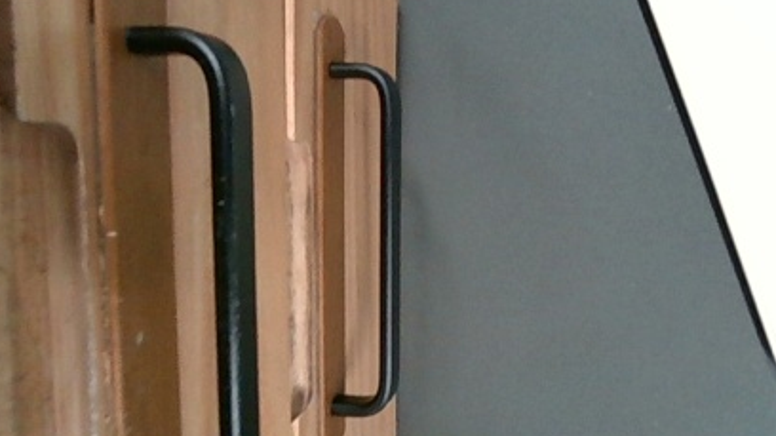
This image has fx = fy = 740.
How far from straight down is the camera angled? 19°
